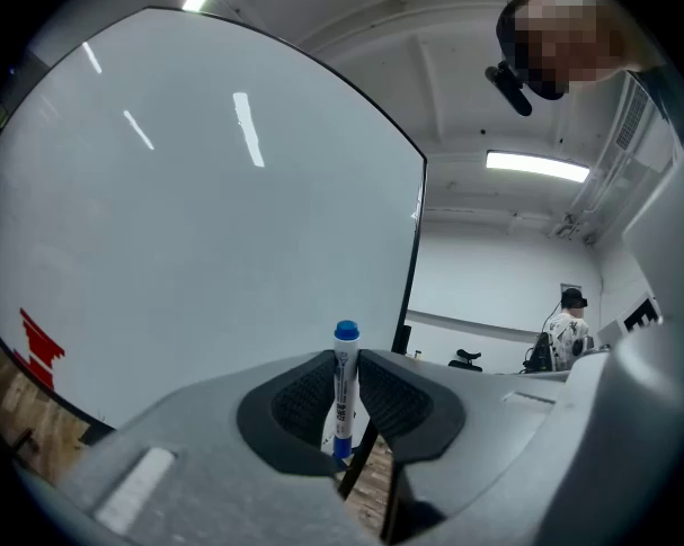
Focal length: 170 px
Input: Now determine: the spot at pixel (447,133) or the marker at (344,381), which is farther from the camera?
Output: the spot at pixel (447,133)
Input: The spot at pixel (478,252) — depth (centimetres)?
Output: 221.0 centimeters
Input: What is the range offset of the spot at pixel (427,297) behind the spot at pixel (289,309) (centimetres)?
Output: 216.9 centimeters
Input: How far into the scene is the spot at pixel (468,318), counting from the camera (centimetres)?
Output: 204.1 centimeters
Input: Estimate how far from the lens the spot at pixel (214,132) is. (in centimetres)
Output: 17.7 centimeters
